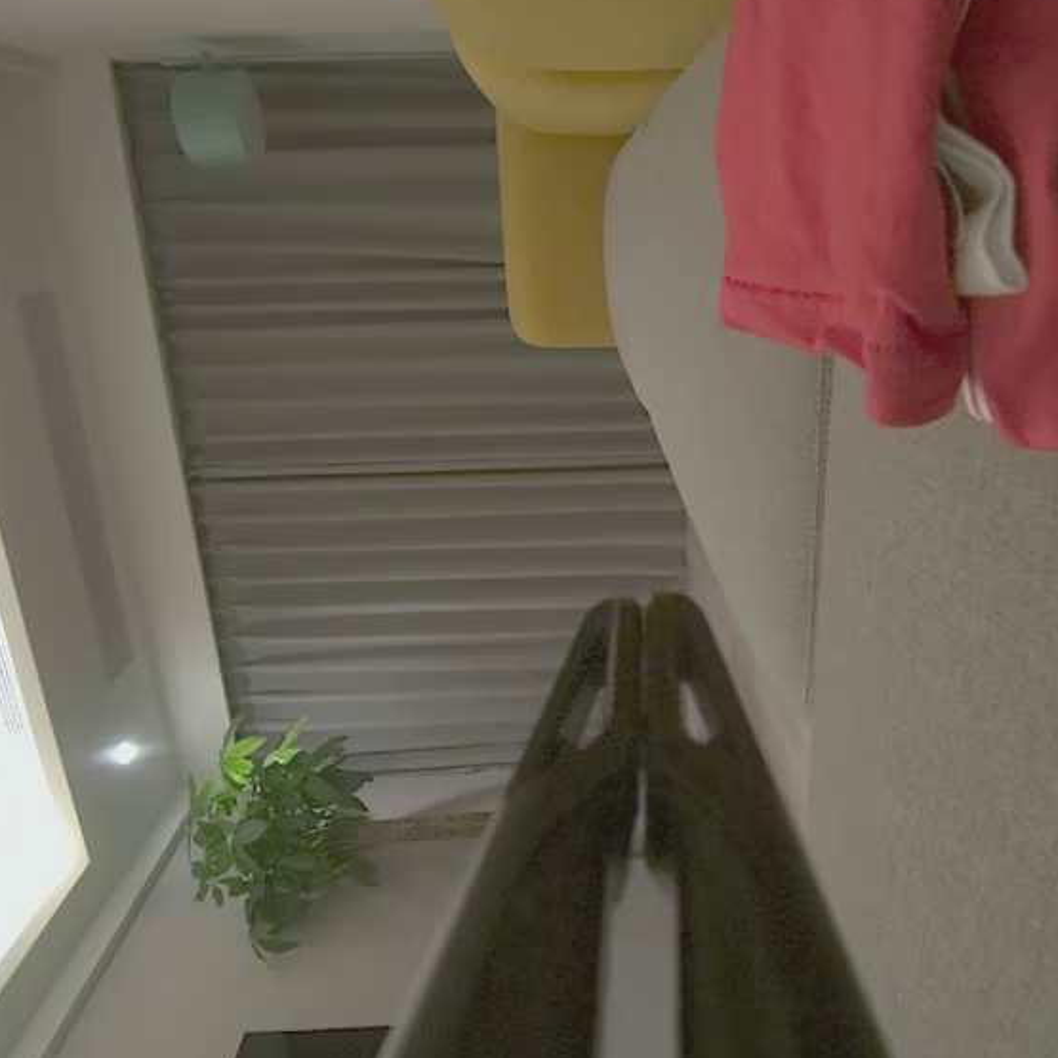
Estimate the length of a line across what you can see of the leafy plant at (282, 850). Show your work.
Actual size ~ 73.1 cm
Opposite edges: (274, 748), (290, 947)
Size in the image = sqrt((290 - 274)**2 + (947 - 748)**2) = 200 px
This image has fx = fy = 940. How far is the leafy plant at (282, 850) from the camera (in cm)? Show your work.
Depth = focal length * actual size / size in the image = 940 * 73.1 / 200 = 343.6 cm
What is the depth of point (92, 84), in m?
3.277
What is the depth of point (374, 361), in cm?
372.7
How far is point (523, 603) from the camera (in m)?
4.161
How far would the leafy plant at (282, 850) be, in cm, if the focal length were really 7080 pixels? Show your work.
Depth = focal length * actual size / size in the image = 7080 * 73.1 / 200 = 2587.7 cm
